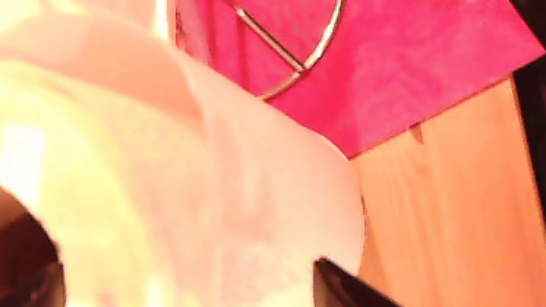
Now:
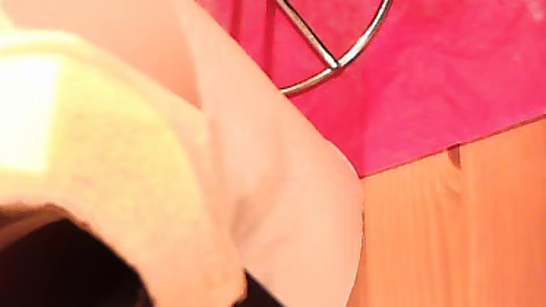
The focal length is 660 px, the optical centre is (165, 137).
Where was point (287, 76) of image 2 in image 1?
[263, 84]
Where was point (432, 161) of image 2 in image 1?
[398, 141]
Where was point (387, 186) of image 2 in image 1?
[361, 169]
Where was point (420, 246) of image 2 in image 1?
[397, 219]
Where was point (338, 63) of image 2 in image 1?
[304, 66]
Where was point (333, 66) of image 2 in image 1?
[300, 70]
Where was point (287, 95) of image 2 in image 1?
[266, 101]
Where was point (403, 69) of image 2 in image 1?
[361, 63]
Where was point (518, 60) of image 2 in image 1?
[461, 40]
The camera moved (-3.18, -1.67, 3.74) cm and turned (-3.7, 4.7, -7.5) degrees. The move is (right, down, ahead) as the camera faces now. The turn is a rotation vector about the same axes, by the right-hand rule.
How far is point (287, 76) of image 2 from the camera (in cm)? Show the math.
In image 1: (263, 84)
Lens distortion: small
Corrected for the turn = (263, 84) rotated by (3.7, -4.7, 7.5) degrees = (218, 51)
Parallax in x = 218 − 287 = -69 px
Pixels from centre = 218 − 165 = 53 px
Depth = (focal length × move right − pixels from centre × move ahead) ÷ parallax = (660 × (-3.18) − 53 × 3.74) ÷ (-69) = (-2098.8 − 198.22) ÷ (-69) = -2297.02 ÷ (-69) = 33.3 cm
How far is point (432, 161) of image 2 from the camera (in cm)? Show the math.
In image 1: (398, 141)
Lens distortion: small
Corrected for the turn = (398, 141) rotated by (3.7, -4.7, 7.5) degrees = (339, 125)
Parallax in x = 339 − 432 = -93 px
Pixels from centre = 339 − 165 = 174 px
Depth = (focal length × move right − pixels from centre × move ahead) ÷ parallax = (660 × (-3.18) − 174 × 3.74) ÷ (-93) = (-2098.8 − 650.76) ÷ (-93) = -2749.56 ÷ (-93) = 29.6 cm
